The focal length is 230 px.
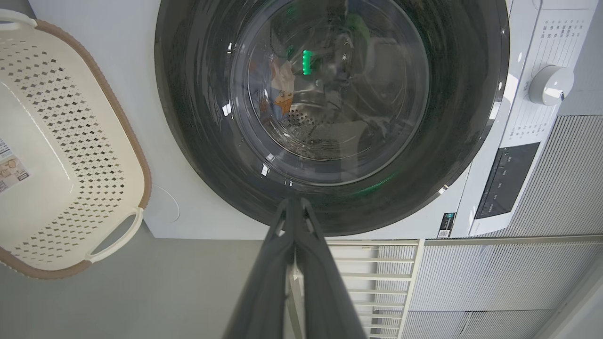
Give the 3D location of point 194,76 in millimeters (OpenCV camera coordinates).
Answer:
(-140, -119, 306)

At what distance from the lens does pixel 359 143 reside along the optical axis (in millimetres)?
391

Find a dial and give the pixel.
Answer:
(548,85)

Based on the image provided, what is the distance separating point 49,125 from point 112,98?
121 mm

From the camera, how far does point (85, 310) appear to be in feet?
1.275

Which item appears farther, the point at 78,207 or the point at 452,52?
the point at 78,207

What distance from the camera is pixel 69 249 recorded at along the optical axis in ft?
0.984

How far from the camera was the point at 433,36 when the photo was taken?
27.3 cm

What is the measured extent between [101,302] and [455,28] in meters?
0.724

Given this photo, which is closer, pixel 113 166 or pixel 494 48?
pixel 494 48

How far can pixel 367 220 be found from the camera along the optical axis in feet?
1.243

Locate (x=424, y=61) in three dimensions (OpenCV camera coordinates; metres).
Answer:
(0.166, -0.135, 0.297)

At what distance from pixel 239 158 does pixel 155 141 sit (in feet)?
0.538

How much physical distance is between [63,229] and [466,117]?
596 millimetres

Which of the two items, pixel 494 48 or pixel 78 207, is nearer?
pixel 494 48

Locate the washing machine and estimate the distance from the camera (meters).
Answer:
[198,221], 0.490 meters

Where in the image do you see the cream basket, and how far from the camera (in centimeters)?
(61, 146), 36.6 centimeters

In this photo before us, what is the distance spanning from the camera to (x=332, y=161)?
411 mm

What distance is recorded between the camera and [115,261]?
45.8 centimetres

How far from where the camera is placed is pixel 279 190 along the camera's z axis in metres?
0.395

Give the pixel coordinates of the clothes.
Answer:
(278,94)
